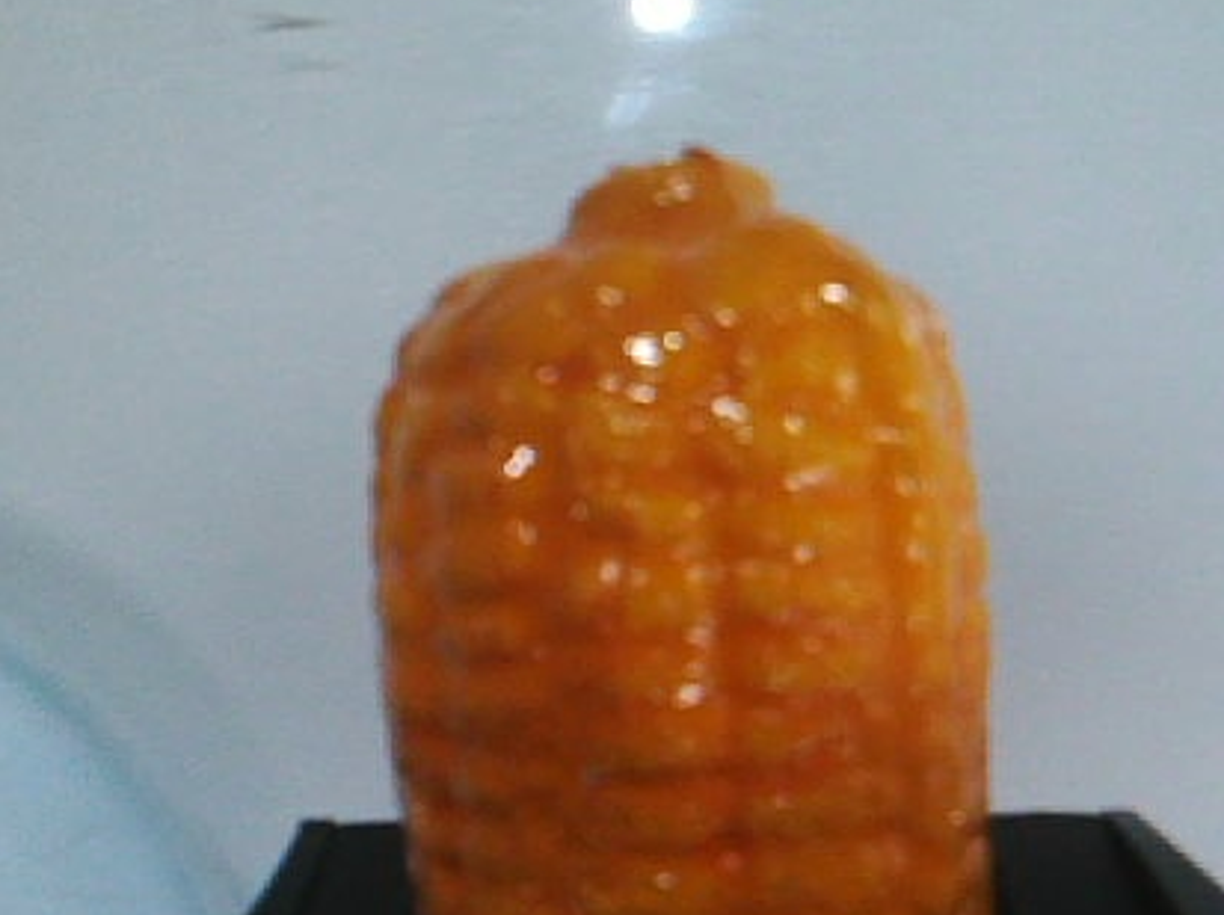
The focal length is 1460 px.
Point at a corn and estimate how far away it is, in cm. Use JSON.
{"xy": [683, 540], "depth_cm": 8.5}
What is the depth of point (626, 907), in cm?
8.5
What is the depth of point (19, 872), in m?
0.217
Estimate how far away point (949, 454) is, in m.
0.214
